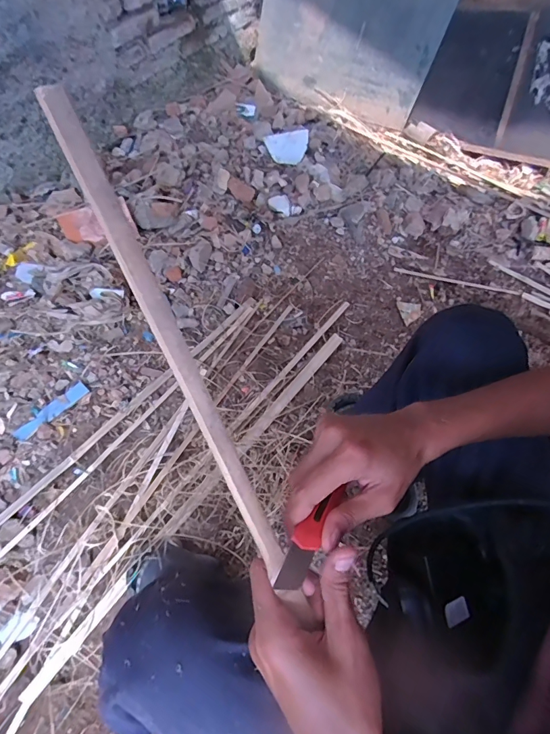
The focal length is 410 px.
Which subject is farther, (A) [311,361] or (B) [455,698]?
(A) [311,361]

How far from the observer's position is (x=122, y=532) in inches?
34.14

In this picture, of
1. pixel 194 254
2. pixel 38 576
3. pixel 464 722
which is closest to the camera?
pixel 464 722

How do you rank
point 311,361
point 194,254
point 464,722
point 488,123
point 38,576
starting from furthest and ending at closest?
point 488,123 > point 194,254 > point 311,361 > point 38,576 > point 464,722

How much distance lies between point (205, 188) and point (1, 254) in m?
0.644

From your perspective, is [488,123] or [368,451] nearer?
[368,451]

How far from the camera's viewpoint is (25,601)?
805mm

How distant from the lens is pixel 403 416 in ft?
1.233

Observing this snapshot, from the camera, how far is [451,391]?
0.494m

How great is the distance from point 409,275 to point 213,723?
44.11 inches

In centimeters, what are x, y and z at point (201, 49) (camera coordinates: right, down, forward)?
(-26.7, -115.5, 148.5)

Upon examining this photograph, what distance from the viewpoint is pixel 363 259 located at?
1215mm

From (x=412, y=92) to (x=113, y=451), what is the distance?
1442 millimetres

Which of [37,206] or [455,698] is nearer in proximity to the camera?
[455,698]

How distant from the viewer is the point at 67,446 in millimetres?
964

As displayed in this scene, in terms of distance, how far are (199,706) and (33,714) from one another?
675mm

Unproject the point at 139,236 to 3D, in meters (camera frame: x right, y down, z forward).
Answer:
(-0.410, -0.396, 1.234)

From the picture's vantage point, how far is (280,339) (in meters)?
1.096

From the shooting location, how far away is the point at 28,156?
130.4 cm

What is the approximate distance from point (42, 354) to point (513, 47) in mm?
1566

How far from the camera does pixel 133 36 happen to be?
4.310 ft

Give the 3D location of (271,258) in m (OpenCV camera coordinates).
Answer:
(-0.011, -0.325, 1.222)

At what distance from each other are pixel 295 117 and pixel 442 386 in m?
1.350
